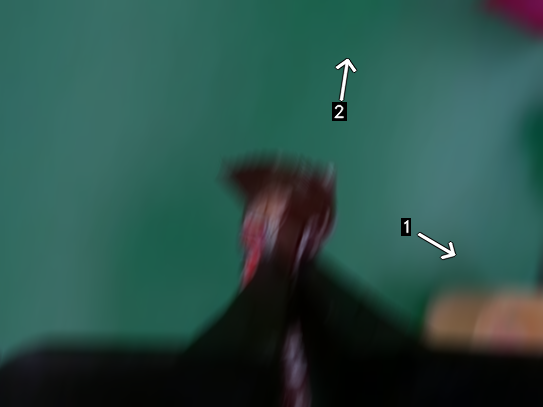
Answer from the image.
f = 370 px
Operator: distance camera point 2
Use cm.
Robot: 28.6 cm
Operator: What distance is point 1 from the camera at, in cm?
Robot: 32.4 cm
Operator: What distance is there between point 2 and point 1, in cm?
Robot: 18.5 cm
